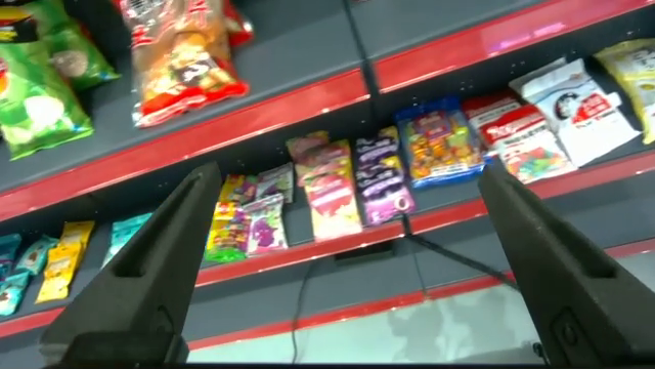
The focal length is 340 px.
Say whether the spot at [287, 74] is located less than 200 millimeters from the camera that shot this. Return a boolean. false
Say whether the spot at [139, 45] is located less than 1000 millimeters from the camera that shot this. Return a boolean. true
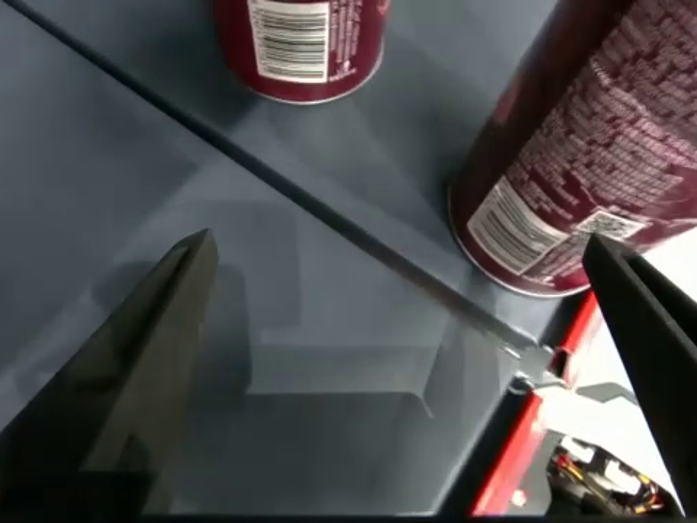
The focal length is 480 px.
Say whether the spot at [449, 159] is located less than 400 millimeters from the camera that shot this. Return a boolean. true
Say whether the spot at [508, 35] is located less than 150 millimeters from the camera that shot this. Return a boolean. false
